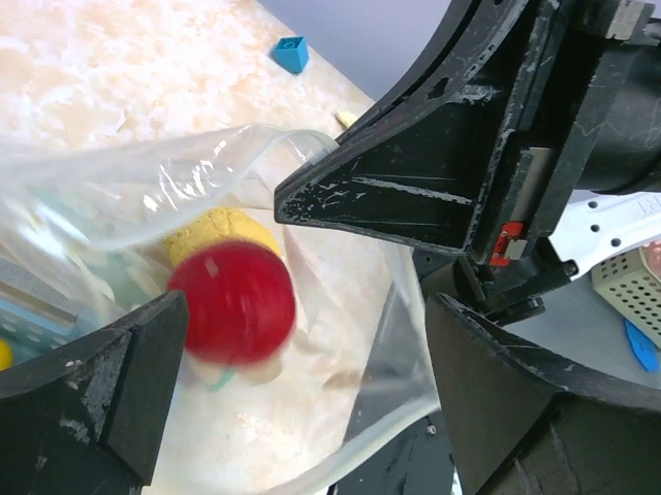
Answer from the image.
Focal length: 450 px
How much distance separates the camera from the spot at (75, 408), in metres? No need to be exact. 0.08 metres
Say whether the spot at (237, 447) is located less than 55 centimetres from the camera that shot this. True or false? true
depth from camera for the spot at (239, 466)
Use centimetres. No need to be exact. 32 centimetres
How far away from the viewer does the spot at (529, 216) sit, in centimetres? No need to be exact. 17 centimetres
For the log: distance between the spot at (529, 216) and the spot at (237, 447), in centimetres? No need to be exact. 26 centimetres
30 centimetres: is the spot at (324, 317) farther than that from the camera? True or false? true
